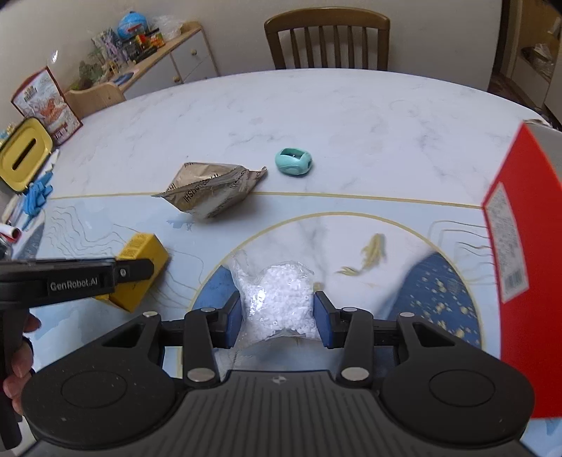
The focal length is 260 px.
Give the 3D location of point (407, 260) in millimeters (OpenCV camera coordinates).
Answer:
(109, 22, 202)

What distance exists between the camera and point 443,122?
0.285 metres

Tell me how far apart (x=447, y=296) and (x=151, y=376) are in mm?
211

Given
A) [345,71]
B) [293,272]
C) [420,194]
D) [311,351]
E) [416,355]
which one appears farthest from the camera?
[345,71]

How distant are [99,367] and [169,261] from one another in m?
0.204

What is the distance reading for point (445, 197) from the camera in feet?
0.740

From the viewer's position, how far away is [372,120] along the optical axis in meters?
0.303

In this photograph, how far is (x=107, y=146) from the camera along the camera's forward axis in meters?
0.416

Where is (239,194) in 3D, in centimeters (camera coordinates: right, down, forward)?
(-3.6, -3.7, 23.9)

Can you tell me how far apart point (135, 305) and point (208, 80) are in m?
0.463

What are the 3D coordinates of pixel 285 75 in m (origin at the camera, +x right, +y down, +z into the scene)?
(0.012, -0.286, 0.412)

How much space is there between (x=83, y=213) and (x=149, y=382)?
1.273ft

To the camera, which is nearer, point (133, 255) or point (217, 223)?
point (133, 255)

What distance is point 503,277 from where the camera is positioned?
0.529ft

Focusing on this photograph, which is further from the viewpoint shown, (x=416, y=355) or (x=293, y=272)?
(x=293, y=272)

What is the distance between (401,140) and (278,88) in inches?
8.76

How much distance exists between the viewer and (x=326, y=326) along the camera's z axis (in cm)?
10.0

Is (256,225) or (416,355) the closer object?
(416,355)

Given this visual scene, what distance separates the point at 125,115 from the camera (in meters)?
0.474

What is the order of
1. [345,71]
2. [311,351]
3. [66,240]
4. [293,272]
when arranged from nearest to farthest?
[293,272] < [311,351] < [66,240] < [345,71]

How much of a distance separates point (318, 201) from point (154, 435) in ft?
0.768

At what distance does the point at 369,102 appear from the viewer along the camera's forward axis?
327mm

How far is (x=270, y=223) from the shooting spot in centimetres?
24.6
